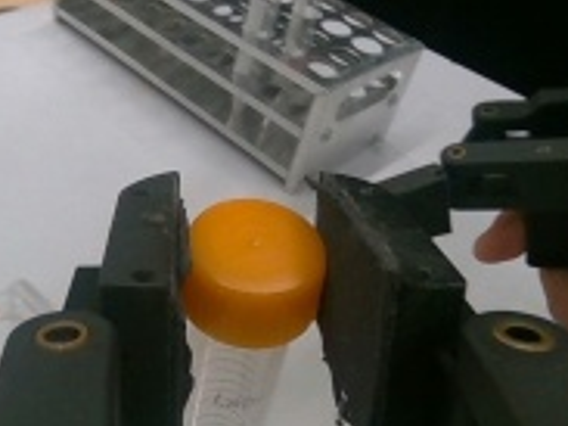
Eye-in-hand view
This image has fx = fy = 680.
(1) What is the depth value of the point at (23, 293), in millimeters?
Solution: 218 mm
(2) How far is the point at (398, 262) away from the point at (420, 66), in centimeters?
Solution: 51 cm
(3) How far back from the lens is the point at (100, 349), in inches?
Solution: 3 in
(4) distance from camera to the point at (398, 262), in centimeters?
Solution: 8 cm
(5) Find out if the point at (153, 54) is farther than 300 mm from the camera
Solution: yep
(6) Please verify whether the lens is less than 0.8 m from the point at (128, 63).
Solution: yep
